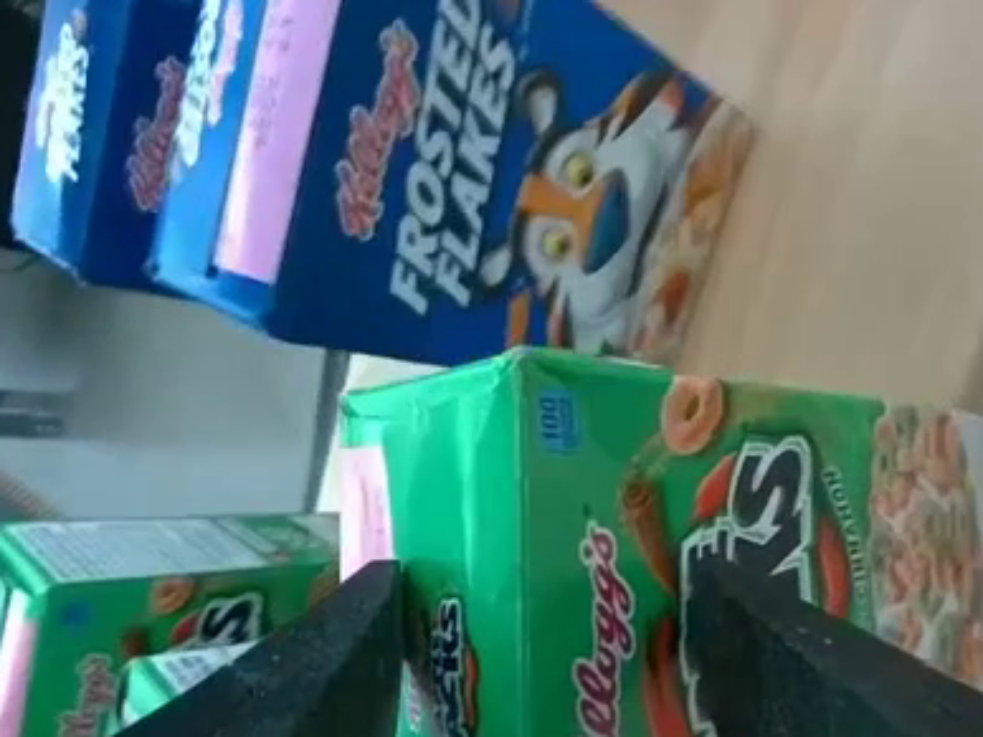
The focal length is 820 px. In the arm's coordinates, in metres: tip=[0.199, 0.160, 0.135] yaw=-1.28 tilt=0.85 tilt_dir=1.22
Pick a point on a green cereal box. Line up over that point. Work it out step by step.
Green cereal box: at (553, 469)
Where the gripper would land: (554, 596)
Error right in the image ≈ 0.011 m
Error up in the image ≈ 0.016 m
Image right, in the arm's axes = (cos(yaw), sin(yaw)) = (cos(-1.28), sin(-1.28)) = (0.287, -0.958)
Image up, in the arm's axes = (-sin(yaw), cos(yaw)) = (0.958, 0.287)
Move = error right × image right + error up × image up = 0.011 × (0.287, -0.958) + 0.016 × (0.958, 0.287) = (0.018, -0.006) m
New position = tip + move = (0.199, 0.160) + (0.018, -0.006) = (0.217, 0.154) m
Length of the move = √(0.018² + (-0.006)²) = 0.019 m
Already lined up (within 0.02 m)? 0.019 < 0.02, so yes
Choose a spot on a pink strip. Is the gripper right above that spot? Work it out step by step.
Pink strip: at (300, 67)
Where the gripper would land: (554, 596)
Error right in the image ≈ -0.026 m
Error up in the image ≈ 0.076 m
Image right, in the arm's axes = (cos(yaw), sin(yaw)) = (cos(-1.28), sin(-1.28)) = (0.287, -0.958)
Image up, in the arm's axes = (-sin(yaw), cos(yaw)) = (0.958, 0.287)
Move = error right × image right + error up × image up = -0.026 × (0.287, -0.958) + 0.076 × (0.958, 0.287) = (0.065, 0.047) m
New position = tip + move = (0.199, 0.160) + (0.065, 0.047) = (0.264, 0.207) m
Length of the move = √(0.065² + 0.047²) = 0.080 m
Lined up (within 0.02 m)? 0.080 ≥ 0.02, so no
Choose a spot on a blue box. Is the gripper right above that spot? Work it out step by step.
Blue box: at (120, 31)
Where the gripper would land: (554, 596)
Error right in the image ≈ -0.091 m
Error up in the image ≈ 0.112 m
Image right, in the arm's axes = (cos(yaw), sin(yaw)) = (cos(-1.28), sin(-1.28)) = (0.287, -0.958)
Image up, in the arm's axes = (-sin(yaw), cos(yaw)) = (0.958, 0.287)
Move = error right × image right + error up × image up = -0.091 × (0.287, -0.958) + 0.112 × (0.958, 0.287) = (0.081, 0.119) m
New position = tip + move = (0.199, 0.160) + (0.081, 0.119) = (0.280, 0.279) m
Length of the move = √(0.081² + 0.119²) = 0.144 m
Lined up (within 0.02 m)? 0.144 ≥ 0.02, so no
